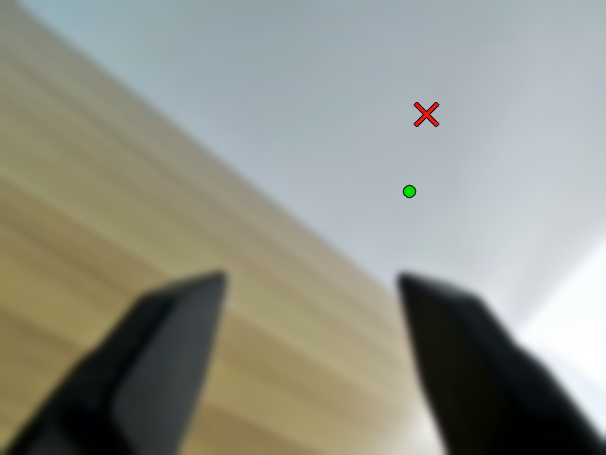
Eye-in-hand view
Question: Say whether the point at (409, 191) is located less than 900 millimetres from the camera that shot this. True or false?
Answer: true

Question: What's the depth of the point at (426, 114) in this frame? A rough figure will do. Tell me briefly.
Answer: 596 millimetres or so.

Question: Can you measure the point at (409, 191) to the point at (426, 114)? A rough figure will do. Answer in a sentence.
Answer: I get 163 millimetres.

